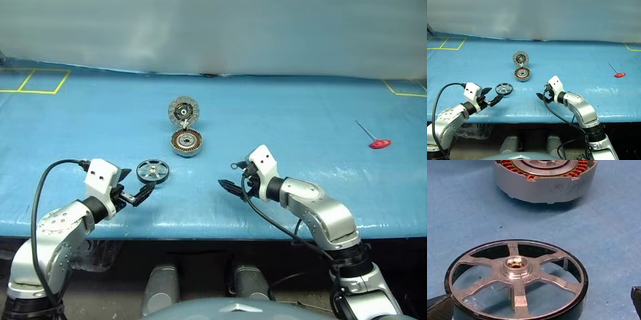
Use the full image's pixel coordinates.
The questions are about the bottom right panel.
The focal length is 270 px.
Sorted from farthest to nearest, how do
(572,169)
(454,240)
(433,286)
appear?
(572,169) → (454,240) → (433,286)

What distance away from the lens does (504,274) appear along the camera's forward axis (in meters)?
0.150

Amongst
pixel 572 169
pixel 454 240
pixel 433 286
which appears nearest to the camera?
pixel 433 286

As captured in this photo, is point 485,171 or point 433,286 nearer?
point 433,286

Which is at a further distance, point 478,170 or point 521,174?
point 478,170

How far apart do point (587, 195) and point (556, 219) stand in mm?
47

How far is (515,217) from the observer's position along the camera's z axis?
0.227 meters

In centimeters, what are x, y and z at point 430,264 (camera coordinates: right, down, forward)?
(-7.3, 1.8, 18.5)

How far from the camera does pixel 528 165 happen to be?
233 mm

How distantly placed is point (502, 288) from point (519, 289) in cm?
4.2

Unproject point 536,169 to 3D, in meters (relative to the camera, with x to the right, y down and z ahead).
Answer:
(0.002, -0.057, 0.227)

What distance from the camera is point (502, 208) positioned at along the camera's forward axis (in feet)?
0.766

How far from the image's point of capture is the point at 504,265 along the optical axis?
15.0cm

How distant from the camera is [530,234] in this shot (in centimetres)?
21.5

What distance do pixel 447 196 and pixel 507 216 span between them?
0.058 metres

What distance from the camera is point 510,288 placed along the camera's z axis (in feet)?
0.513

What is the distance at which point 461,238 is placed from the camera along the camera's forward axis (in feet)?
0.673

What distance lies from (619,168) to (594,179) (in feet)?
0.125

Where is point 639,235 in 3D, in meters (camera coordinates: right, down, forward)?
(0.085, -0.003, 0.225)

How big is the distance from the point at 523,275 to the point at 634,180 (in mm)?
185

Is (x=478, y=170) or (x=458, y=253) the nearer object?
(x=458, y=253)

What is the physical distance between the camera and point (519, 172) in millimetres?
228

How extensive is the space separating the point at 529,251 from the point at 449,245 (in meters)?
0.062
